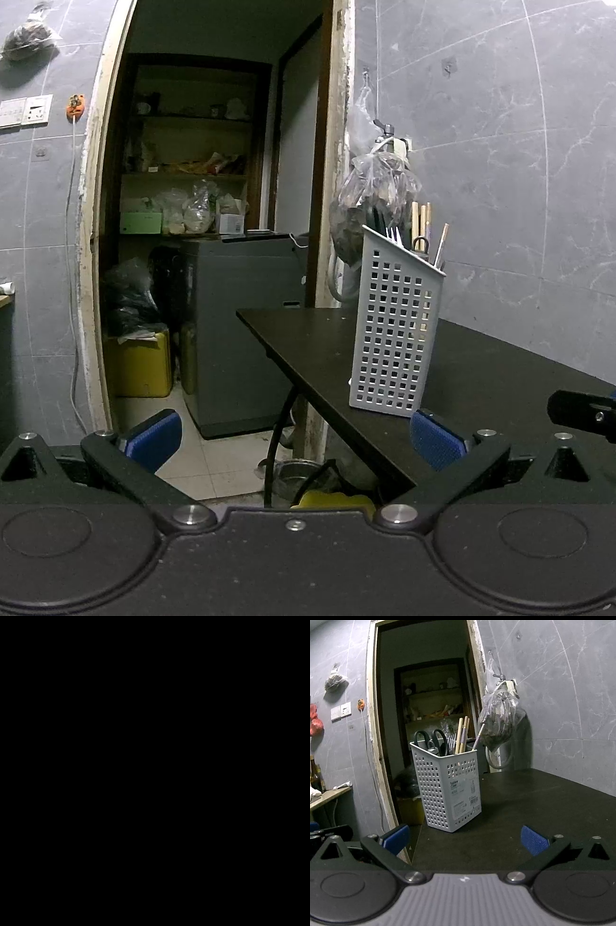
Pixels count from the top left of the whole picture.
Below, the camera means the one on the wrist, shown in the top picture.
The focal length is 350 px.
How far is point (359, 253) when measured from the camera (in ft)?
2.724

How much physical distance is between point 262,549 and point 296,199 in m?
1.835

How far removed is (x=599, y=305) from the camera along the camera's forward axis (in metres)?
0.466

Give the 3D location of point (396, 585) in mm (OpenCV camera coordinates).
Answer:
(13, 40, 38)

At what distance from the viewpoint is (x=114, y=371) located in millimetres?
1657

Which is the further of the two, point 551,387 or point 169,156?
point 169,156

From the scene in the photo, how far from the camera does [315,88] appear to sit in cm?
151.1

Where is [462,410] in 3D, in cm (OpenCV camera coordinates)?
(17.4, 11.2, 35.6)

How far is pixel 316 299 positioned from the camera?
1169 millimetres

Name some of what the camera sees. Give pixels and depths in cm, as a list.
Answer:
- open doorway (216,190): 214.5 cm
- utensil basket (394,326): 31.7 cm
- black table (506,374): 47.0 cm

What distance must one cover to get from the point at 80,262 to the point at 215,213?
145.1cm

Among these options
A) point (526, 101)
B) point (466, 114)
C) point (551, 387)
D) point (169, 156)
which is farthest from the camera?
point (169, 156)

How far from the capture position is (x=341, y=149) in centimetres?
104.4

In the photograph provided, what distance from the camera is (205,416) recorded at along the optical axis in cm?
143.8

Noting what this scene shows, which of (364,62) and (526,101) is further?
(364,62)

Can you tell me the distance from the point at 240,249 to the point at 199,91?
142.9 cm

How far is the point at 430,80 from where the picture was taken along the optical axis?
0.809 metres

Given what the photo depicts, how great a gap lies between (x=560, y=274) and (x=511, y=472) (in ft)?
2.096
